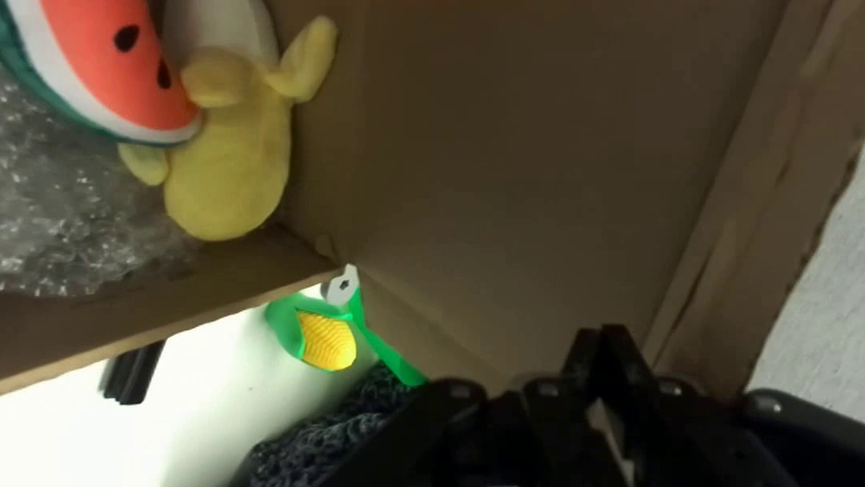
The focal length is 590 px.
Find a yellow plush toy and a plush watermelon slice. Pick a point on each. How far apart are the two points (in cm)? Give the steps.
Yellow plush toy: at (233, 172), depth ≈ 25.1 cm
Plush watermelon slice: at (112, 71), depth ≈ 20.0 cm
Difference in the image plane ≈ 3.1 cm
Depth difference = 25.1 - 20.0 = 5.1 cm
Total distance = √(difference in the image plane² + depth difference²) = √(3.1² + 5.1²) = 6.0 cm
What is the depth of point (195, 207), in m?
0.248
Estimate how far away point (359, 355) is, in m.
0.522
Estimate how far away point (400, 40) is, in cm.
22.9
